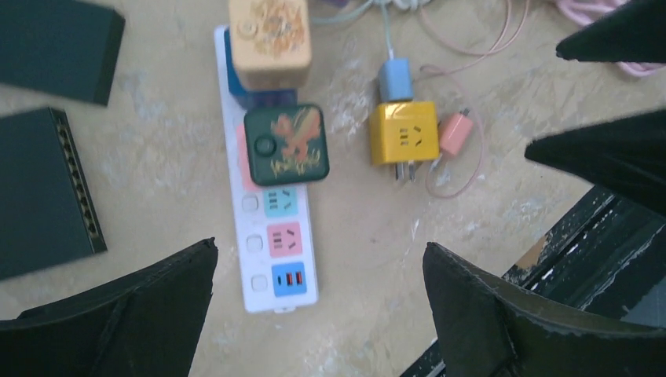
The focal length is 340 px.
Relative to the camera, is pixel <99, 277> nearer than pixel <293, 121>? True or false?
False.
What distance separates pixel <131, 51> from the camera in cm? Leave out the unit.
36.5
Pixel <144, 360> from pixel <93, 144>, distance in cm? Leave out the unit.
36.2
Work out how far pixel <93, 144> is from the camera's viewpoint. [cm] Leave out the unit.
36.3
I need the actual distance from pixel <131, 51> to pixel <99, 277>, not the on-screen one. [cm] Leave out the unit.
25.0
